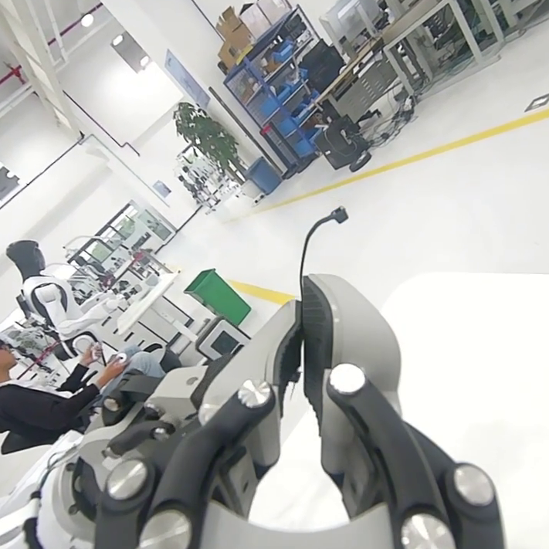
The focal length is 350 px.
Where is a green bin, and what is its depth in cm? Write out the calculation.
Location: (206, 288)
Endpoints: (194, 277), (246, 315)
Apparent span = sqrt((246 - 194)^2 + (315 - 277)^2) = 64 px
Real span: about 49.0 cm
Distance = focal length * real span / apparent span = 350 * 49.0 / 64 = 268.0 cm
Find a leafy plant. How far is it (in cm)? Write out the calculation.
Location: (203, 132)
Endpoints: (175, 110), (243, 165)
Apparent span = sqrt((243 - 175)^2 + (165 - 110)^2) = 87 px
Real span: about 130.7 cm
Distance = focal length * real span / apparent span = 350 * 130.7 / 87 = 525.8 cm
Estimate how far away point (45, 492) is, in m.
0.22
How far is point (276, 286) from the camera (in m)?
2.78
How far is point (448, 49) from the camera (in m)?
3.46
